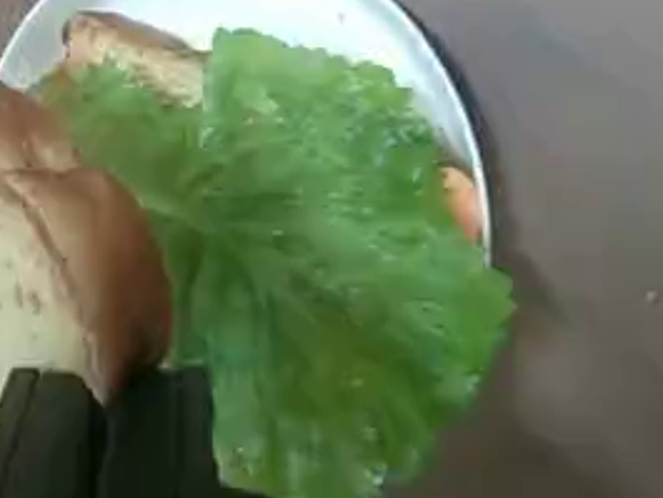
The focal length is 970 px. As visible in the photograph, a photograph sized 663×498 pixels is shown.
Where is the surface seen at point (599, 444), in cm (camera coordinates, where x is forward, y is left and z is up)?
(27.5, -6.8, -5.0)

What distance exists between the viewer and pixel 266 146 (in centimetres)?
26.3

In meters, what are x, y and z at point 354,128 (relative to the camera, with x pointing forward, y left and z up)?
(0.259, -0.005, 0.032)

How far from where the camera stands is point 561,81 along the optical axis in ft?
0.873

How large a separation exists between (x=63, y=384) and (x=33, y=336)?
1.5cm

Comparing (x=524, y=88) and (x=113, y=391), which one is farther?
(x=524, y=88)

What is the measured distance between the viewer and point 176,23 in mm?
305

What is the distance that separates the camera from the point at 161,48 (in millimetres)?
292

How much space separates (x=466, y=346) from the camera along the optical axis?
0.247 metres

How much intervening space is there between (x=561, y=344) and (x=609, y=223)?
0.035m

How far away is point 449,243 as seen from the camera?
0.793 ft

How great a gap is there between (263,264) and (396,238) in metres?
0.037

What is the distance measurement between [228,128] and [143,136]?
0.089 feet

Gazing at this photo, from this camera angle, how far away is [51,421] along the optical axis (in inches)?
5.04

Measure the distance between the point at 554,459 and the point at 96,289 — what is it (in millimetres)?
174

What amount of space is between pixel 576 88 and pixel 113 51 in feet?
0.451

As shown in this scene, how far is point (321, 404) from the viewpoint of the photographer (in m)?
0.259

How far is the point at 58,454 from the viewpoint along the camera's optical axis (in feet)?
0.397

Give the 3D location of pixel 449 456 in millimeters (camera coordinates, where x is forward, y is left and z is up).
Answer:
(293, -32, -58)
